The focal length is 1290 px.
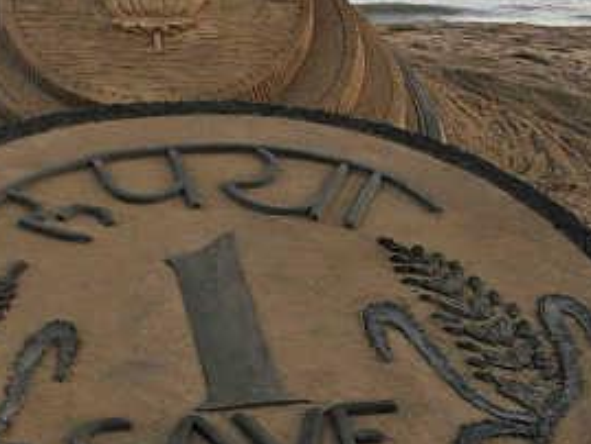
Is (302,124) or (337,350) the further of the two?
(302,124)

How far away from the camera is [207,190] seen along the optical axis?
10.1 feet

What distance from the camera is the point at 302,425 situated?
8.15 ft

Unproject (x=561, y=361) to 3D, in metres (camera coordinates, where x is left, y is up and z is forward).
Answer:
(-0.54, -0.29, 2.70)

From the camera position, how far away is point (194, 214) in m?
3.01

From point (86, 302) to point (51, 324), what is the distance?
0.34ft

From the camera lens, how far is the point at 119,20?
11.8ft

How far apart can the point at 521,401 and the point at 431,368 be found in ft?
0.63

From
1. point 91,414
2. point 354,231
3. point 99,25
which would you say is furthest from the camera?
point 99,25

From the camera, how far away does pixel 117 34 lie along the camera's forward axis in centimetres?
358

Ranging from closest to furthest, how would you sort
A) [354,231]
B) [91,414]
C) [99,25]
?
[91,414] → [354,231] → [99,25]

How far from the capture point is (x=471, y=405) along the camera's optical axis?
2.60 meters

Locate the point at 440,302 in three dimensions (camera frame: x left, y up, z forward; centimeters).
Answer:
(-31, -17, 282)

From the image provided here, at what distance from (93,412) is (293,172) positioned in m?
0.94

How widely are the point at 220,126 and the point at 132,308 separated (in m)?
0.71

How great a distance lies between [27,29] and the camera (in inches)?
141

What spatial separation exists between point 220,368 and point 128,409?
22cm

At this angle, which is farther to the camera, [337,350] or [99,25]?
[99,25]

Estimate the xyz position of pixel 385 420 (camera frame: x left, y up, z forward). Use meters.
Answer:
(-0.17, -0.39, 2.54)

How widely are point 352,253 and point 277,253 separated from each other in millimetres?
170

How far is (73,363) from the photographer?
102 inches

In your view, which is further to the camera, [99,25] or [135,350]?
[99,25]

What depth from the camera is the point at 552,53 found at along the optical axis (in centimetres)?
599
